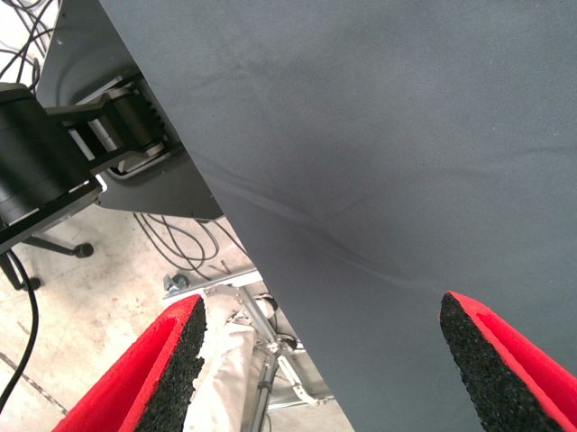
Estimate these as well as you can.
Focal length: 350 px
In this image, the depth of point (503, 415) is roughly 69 mm.
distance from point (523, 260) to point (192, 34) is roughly 275 mm
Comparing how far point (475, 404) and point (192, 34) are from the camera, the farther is point (192, 34).
